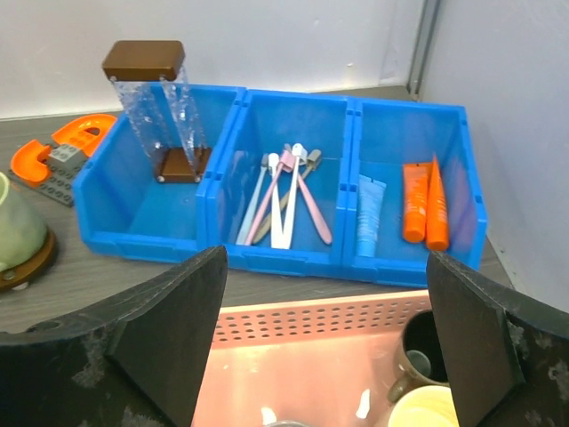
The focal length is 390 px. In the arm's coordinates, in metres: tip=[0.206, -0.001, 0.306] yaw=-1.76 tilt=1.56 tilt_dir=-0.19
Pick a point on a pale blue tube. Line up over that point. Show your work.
Pale blue tube: at (370, 213)
Where the gripper would land: (323, 420)
Offset right in the image: about 0.059 m
Offset up in the image: about 0.241 m
Image right, in the arm's axes = (cos(yaw), sin(yaw)) = (cos(-1.76), sin(-1.76)) = (-0.188, -0.982)
Image up, in the arm's axes = (-sin(yaw), cos(yaw)) = (0.982, -0.188)
Move = offset right * image right + offset up * image up = 0.059 * (-0.188, -0.982) + 0.241 * (0.982, -0.188) = (0.226, -0.103) m
Target = tip + move = (0.206, -0.001) + (0.226, -0.103) = (0.432, -0.104) m
Length of the move = sqrt(0.226^2 + (-0.103)^2) = 0.248 m
Lined up before the move (within 0.02 m)? 0.248 >= 0.02, so no
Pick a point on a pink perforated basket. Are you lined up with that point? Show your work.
Pink perforated basket: at (325, 306)
Where the gripper would land: (323, 420)
Offset right in the image: about 0.002 m
Offset up in the image: about 0.087 m
Image right, in the arm's axes = (cos(yaw), sin(yaw)) = (cos(-1.76), sin(-1.76)) = (-0.188, -0.982)
Image up, in the arm's axes = (-sin(yaw), cos(yaw)) = (0.982, -0.188)
Move = offset right * image right + offset up * image up = 0.002 * (-0.188, -0.982) + 0.087 * (0.982, -0.188) = (0.085, -0.018) m
Target = tip + move = (0.206, -0.001) + (0.085, -0.018) = (0.291, -0.019) m
Length of the move = sqrt(0.085^2 + (-0.018)^2) = 0.087 m
Lined up (within 0.02 m)? 0.087 >= 0.02, so no
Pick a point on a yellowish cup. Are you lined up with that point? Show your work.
Yellowish cup: at (424, 411)
Where the gripper would land: (323, 420)
Offset right in the image: about 0.084 m
Offset up in the image: about -0.007 m (measured parallel to the ground, though from here the point appears above the landing spot)
Image right, in the arm's axes = (cos(yaw), sin(yaw)) = (cos(-1.76), sin(-1.76)) = (-0.188, -0.982)
Image up, in the arm's axes = (-sin(yaw), cos(yaw)) = (0.982, -0.188)
Move = offset right * image right + offset up * image up = 0.084 * (-0.188, -0.982) + (-0.007) * (0.982, -0.188) = (-0.023, -0.081) m
Target = tip + move = (0.206, -0.001) + (-0.023, -0.081) = (0.183, -0.082) m
Length of the move = sqrt((-0.023)^2 + (-0.081)^2) = 0.084 m
Lined up (within 0.02 m)? 0.084 >= 0.02, so no
